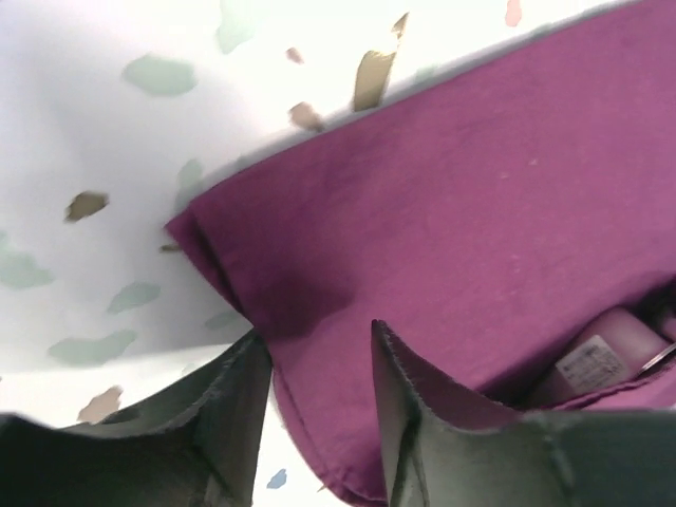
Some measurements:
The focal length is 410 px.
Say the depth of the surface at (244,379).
Looks like 10.1 centimeters.
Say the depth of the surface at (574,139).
Looks like 16.3 centimeters.
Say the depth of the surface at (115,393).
Looks like 13.5 centimeters.
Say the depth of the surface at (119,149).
Looks like 9.2 centimeters.
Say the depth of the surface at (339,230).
Looks like 13.5 centimeters.
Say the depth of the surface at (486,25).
Looks like 11.5 centimeters.
